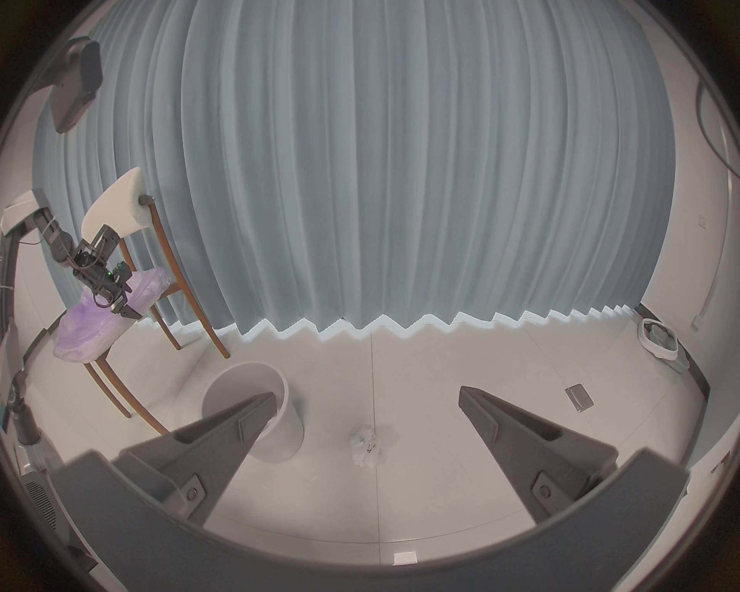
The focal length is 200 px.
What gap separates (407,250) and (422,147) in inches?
13.32

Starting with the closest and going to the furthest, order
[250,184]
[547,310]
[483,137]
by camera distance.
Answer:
[483,137] → [250,184] → [547,310]

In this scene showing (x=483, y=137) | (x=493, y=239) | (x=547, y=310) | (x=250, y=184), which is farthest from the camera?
(x=547, y=310)

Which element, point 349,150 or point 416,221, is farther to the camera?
point 416,221

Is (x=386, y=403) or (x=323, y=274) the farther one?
(x=323, y=274)

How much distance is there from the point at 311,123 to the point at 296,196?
9.70 inches

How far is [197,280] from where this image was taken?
2.339 ft

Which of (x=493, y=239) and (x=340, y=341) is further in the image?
(x=340, y=341)

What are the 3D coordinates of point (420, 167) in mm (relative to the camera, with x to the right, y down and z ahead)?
(157, -391, 524)

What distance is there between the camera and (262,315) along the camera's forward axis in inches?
35.98

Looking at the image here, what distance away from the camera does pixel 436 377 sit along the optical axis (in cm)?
67.2

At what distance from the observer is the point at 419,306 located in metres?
0.845

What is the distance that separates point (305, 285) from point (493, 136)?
2.861 feet

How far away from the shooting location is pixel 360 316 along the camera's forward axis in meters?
0.825

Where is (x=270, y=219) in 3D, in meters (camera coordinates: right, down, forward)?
(-0.360, -0.289, 0.659)

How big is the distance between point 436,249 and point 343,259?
352mm

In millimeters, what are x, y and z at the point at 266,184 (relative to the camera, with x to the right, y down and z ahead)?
(-359, -399, 599)

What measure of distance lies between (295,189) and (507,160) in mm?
709

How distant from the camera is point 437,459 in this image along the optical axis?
1.448ft

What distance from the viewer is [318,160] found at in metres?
0.566

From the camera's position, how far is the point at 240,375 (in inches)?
18.22

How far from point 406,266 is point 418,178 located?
305mm

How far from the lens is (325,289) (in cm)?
78.7
